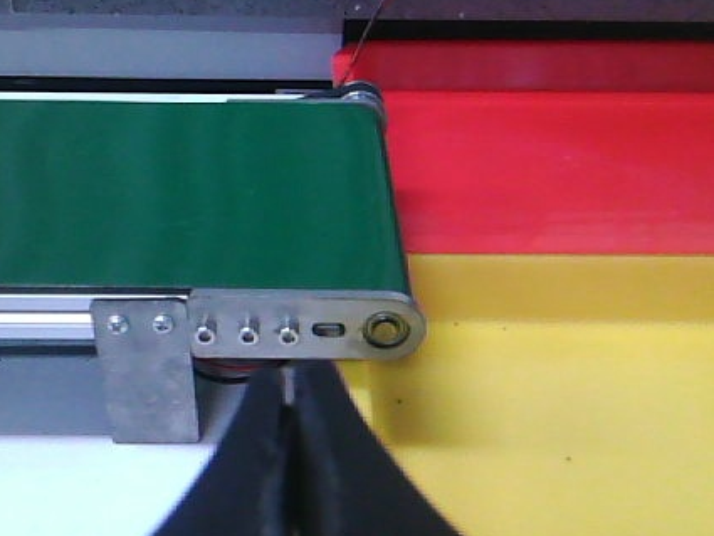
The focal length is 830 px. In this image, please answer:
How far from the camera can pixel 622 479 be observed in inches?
12.45

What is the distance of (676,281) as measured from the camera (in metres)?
0.382

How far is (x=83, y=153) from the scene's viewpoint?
357 mm

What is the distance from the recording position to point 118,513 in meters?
0.294

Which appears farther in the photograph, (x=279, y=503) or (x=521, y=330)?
(x=521, y=330)

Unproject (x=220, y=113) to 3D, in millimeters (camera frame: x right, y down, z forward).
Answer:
(-65, -74, 391)

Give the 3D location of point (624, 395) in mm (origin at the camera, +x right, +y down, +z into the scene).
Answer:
(106, 50, 350)

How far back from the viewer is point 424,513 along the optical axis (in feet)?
0.258

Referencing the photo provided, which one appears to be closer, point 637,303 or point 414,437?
point 414,437

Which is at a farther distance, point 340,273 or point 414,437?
point 414,437

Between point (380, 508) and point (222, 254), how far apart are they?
22.9 centimetres

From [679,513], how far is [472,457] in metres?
0.071

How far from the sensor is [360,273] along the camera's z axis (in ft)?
0.973

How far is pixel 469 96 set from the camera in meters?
0.575

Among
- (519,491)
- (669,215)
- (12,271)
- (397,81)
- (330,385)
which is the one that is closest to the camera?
(330,385)

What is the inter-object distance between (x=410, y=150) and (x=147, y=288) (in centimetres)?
26.5

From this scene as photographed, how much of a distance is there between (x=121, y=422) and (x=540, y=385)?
6.62 inches

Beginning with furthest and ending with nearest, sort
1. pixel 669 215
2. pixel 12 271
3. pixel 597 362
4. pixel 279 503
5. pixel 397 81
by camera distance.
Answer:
pixel 397 81
pixel 669 215
pixel 597 362
pixel 12 271
pixel 279 503

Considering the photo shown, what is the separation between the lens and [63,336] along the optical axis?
28.8 centimetres

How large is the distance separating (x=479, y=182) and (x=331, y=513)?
419 mm

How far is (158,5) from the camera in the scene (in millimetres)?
525

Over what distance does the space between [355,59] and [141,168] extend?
0.241m

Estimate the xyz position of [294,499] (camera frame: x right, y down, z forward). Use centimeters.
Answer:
(-0.7, 2.4, 8.8)
